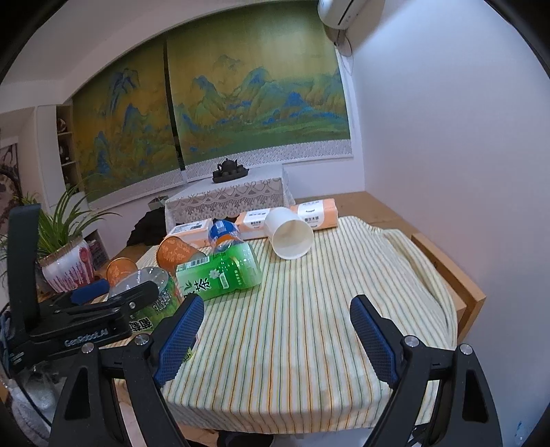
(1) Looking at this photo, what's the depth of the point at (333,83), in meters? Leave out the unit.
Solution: 1.386
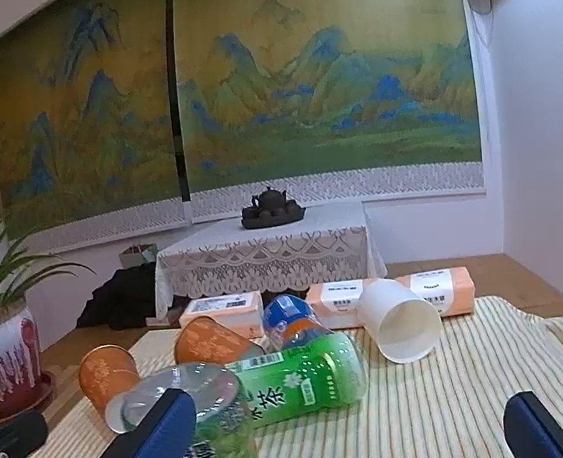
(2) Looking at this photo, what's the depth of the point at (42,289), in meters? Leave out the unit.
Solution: 2.261
